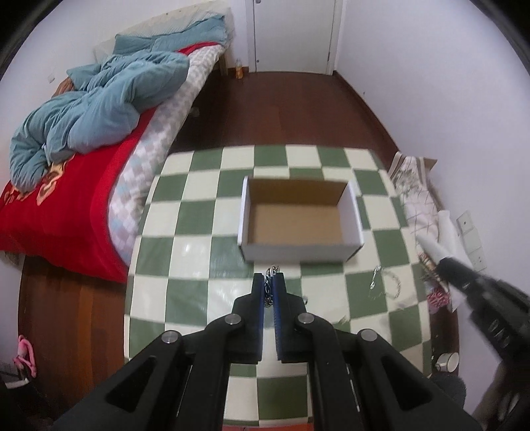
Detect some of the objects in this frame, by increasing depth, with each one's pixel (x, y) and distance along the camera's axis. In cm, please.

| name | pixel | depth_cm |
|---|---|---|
| white cardboard box | [282, 220] | 36.9 |
| orange bottle | [239, 70] | 164.4 |

